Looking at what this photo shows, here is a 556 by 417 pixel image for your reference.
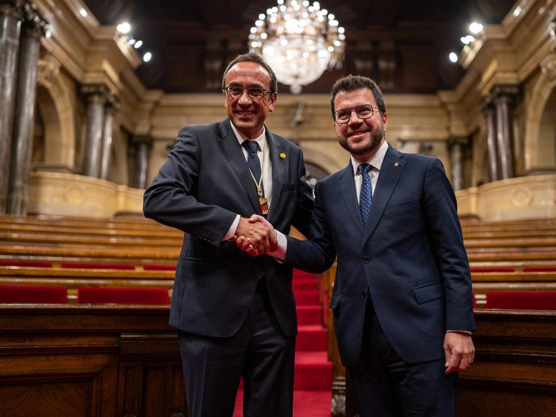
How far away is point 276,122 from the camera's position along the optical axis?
16.3 meters

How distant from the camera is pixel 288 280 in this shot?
5.48ft

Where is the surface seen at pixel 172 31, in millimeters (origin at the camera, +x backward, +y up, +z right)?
(-15002, 5471, -3270)

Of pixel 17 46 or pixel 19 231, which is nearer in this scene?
pixel 19 231

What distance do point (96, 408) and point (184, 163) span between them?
1059mm

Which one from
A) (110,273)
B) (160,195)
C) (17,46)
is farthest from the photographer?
(17,46)

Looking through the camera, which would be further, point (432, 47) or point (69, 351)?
point (432, 47)

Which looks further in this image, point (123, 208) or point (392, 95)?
point (392, 95)

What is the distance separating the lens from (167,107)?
16698 millimetres

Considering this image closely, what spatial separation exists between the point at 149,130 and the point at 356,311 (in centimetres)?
1589

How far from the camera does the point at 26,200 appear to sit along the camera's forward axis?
32.2 ft

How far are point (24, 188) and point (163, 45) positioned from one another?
302 inches

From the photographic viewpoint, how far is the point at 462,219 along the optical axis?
11841 mm

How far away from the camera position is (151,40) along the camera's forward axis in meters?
15.1

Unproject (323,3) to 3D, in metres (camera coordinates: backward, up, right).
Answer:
(-14.11, 5.99, 1.34)

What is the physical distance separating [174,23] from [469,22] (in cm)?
863

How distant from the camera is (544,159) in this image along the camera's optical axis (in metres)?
11.7

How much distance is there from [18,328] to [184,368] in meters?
0.75

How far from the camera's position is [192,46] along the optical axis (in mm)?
15847

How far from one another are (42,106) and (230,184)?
12088mm

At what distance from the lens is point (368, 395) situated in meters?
1.54

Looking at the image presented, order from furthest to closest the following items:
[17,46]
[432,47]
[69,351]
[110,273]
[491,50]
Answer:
1. [432,47]
2. [491,50]
3. [17,46]
4. [110,273]
5. [69,351]

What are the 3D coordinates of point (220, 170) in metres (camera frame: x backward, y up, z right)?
(-1.66, 0.13, -0.20)
